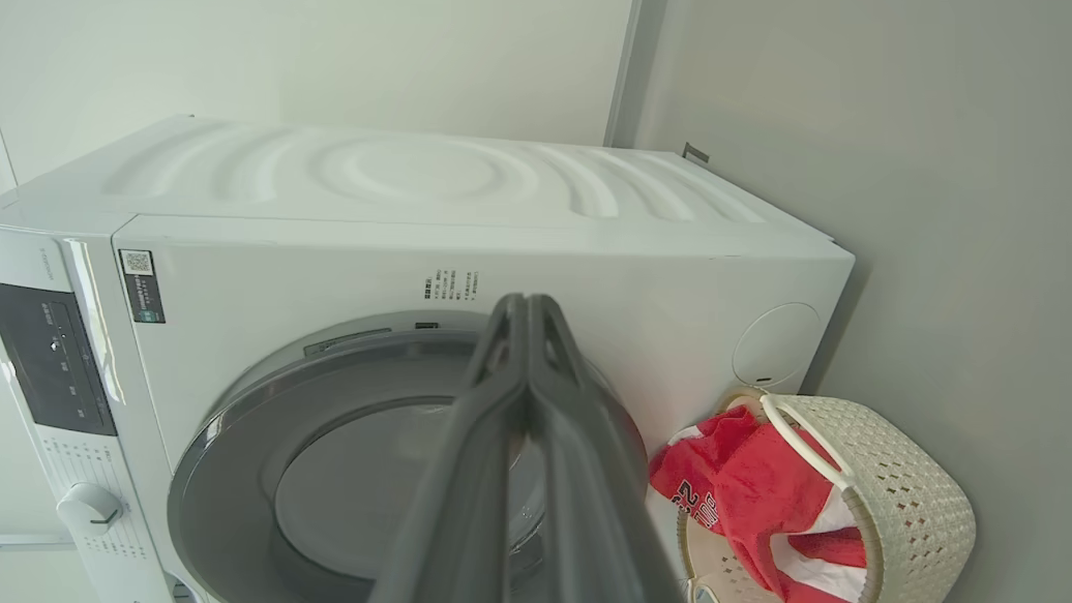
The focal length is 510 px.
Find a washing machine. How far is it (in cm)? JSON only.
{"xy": [240, 277], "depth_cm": 38.6}
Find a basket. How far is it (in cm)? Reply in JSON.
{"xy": [902, 494], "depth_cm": 38.0}
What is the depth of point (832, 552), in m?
0.432
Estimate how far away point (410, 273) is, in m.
0.414
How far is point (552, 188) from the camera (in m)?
0.576
